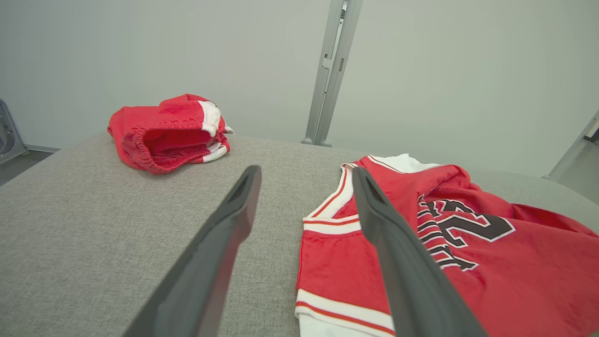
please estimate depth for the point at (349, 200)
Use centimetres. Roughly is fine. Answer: 29 centimetres.
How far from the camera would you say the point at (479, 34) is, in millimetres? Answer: 615 millimetres.
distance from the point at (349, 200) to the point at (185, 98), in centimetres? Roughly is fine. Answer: 30 centimetres.
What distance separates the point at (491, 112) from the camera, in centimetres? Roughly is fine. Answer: 73 centimetres.
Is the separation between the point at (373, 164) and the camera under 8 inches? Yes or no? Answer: No.
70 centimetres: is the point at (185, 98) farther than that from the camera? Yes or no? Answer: No.
